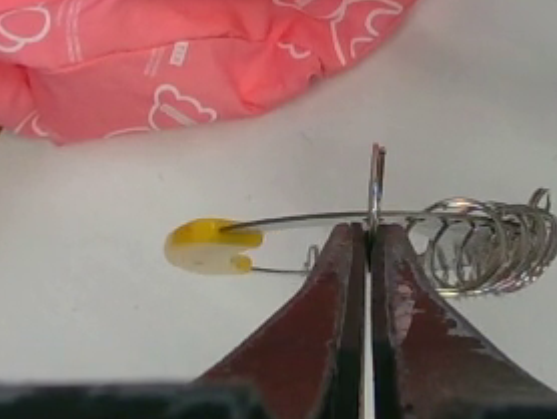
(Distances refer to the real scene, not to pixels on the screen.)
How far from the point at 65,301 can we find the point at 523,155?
224 millimetres

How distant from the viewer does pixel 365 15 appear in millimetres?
344

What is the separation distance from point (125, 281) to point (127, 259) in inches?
0.40

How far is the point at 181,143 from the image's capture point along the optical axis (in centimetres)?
38.7

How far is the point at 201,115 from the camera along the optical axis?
14.14 inches

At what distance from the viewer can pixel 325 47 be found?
1.166 feet

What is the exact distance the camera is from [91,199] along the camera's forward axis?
0.39 metres

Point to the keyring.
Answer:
[489, 245]

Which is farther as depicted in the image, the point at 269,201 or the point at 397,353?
the point at 269,201

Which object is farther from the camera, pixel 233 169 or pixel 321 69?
pixel 233 169

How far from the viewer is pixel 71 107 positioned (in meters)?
0.36

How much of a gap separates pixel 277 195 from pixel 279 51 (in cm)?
6.7

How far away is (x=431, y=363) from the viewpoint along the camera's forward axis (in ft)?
0.27

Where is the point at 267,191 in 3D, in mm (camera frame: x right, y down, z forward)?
(-4, -9, 370)

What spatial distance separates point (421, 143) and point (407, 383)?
11.33 inches

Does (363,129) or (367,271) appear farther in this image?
(363,129)

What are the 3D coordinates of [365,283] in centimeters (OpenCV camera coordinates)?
(1.3, 1.1, 11.5)

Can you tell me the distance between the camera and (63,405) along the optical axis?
3.6 centimetres
